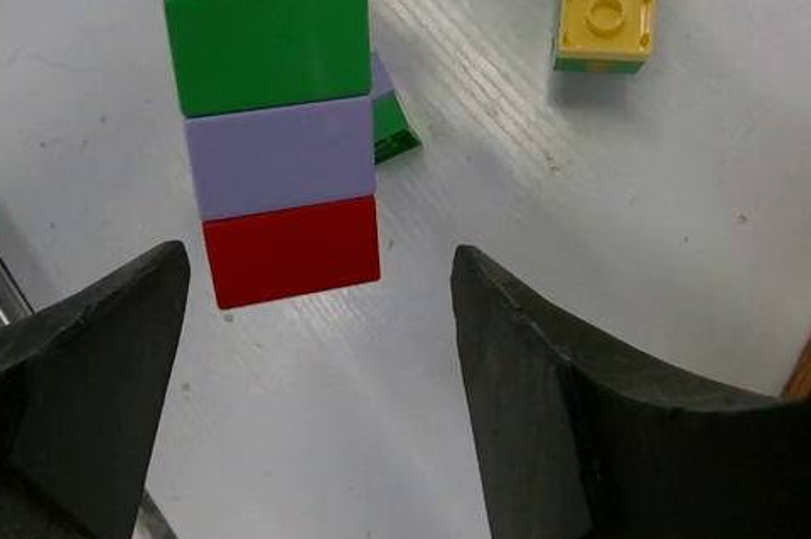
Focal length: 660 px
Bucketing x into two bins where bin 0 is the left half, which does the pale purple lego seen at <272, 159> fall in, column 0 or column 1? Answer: Column 0.
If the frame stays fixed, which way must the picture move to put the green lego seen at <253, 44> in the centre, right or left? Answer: Right.
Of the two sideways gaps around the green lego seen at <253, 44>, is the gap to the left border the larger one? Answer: No.
